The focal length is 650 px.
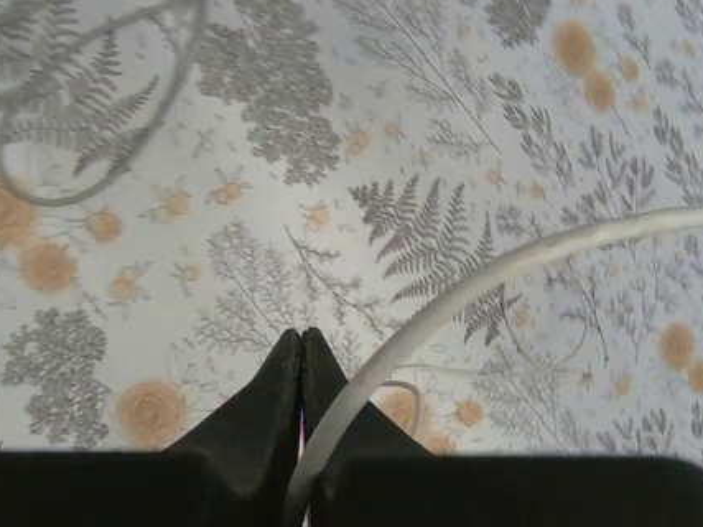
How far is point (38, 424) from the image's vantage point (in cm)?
35.9

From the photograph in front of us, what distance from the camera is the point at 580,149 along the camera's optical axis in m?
0.52

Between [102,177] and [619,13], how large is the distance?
42.4 cm

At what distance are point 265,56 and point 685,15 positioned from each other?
1.241ft

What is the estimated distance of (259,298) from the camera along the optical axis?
41.2 cm

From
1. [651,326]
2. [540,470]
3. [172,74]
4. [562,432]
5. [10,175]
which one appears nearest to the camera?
[540,470]

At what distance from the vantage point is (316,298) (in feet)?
1.41

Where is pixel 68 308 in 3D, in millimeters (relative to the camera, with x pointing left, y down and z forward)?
(164, 26, 364)

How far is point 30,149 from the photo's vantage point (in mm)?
354

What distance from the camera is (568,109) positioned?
1.679 feet

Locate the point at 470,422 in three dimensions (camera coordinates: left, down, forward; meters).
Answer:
(-0.086, 0.116, 0.479)

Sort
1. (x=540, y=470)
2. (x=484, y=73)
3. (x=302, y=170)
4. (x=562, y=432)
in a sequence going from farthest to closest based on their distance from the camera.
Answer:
(x=562, y=432) > (x=484, y=73) > (x=302, y=170) > (x=540, y=470)

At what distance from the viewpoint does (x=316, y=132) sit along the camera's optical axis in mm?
426

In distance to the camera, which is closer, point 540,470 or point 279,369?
point 540,470

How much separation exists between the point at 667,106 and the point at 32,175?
495mm

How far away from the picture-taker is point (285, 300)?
41.9 centimetres

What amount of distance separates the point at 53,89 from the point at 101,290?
0.12 meters

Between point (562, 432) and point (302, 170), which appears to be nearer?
point (302, 170)

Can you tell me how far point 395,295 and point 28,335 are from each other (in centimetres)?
23.5

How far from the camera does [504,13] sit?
486 mm

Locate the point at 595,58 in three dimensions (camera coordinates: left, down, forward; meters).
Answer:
(-0.192, -0.162, 0.522)

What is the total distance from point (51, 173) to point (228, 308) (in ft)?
0.43
